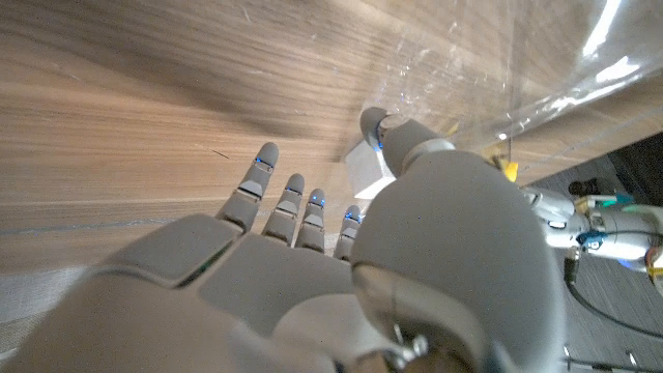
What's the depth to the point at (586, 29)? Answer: It's roughly 19.2 cm from the lens.
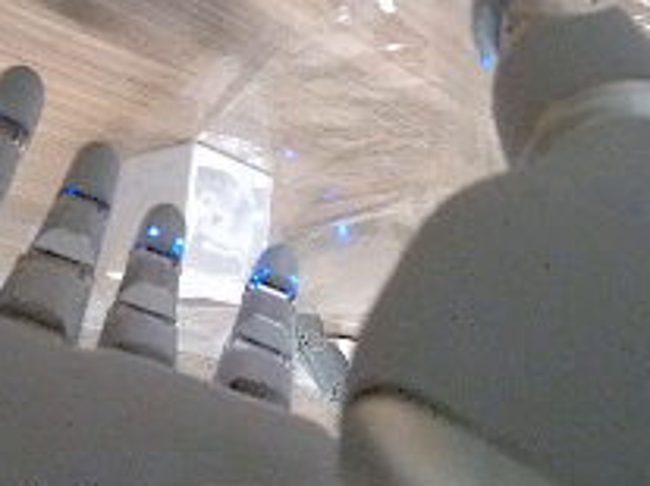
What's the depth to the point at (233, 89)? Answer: It's roughly 24.3 cm from the lens.
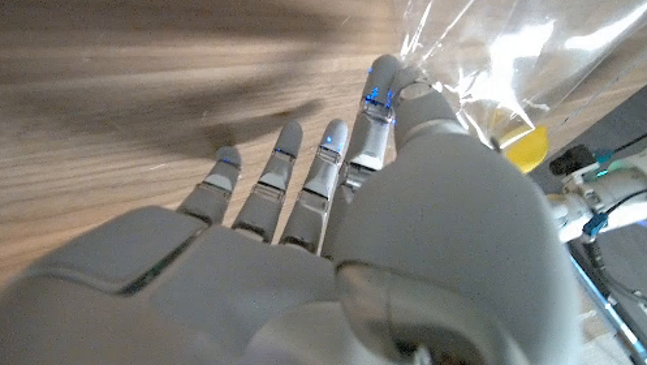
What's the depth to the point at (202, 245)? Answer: It's roughly 6.8 cm from the lens.
